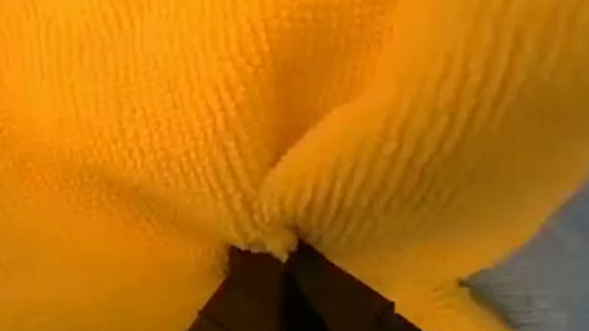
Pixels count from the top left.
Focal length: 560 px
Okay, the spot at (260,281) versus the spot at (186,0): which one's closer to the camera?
spot at (260,281)

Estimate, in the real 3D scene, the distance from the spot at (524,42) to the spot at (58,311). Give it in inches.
4.2

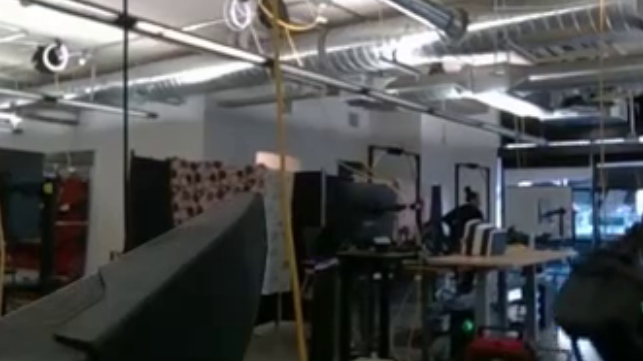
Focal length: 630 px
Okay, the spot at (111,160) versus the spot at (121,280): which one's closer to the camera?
spot at (121,280)

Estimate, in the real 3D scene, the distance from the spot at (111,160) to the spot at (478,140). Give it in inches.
114.3

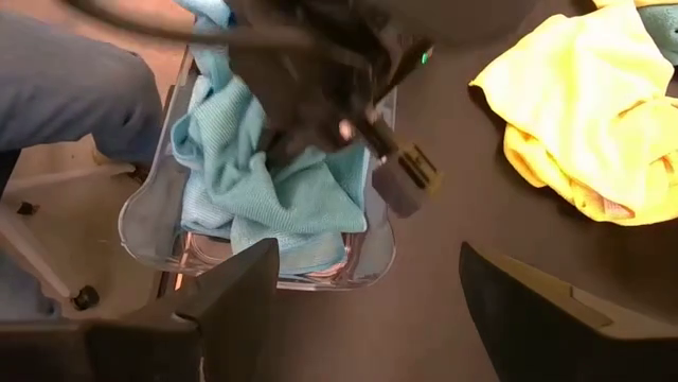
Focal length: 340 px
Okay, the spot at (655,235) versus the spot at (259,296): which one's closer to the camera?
spot at (259,296)

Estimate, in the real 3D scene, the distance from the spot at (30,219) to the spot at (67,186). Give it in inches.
5.3

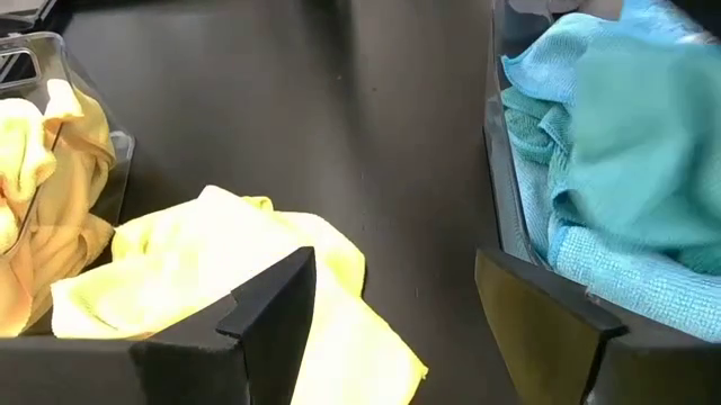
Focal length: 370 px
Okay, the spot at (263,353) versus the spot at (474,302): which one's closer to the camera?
spot at (263,353)

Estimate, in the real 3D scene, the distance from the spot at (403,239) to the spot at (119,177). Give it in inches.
10.9

